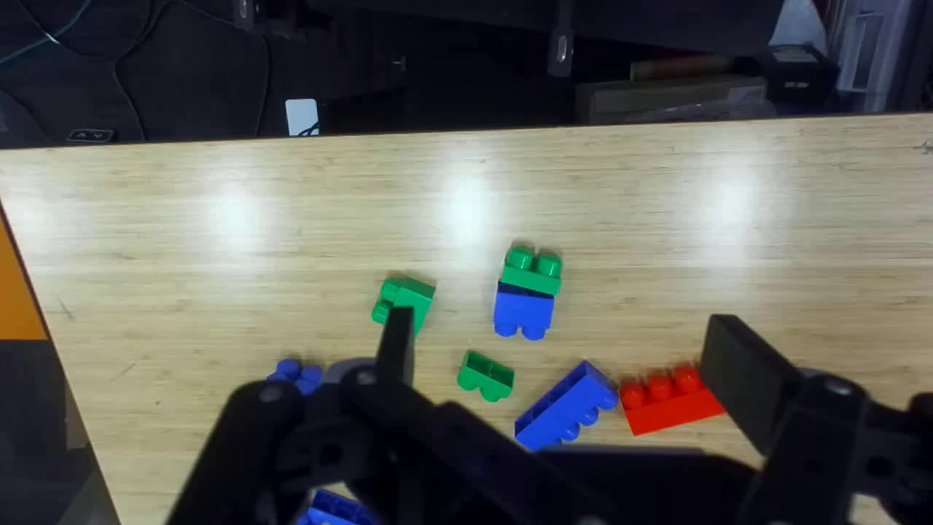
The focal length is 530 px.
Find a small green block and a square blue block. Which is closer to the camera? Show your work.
Small green block: at (529, 272), depth ≈ 57.0 cm
Square blue block: at (568, 407), depth ≈ 63.5 cm
Compare the depths: 57.0 < 63.5
Answer: small green block
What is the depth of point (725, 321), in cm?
14.9
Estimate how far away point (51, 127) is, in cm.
161.2
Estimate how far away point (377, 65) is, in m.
1.45
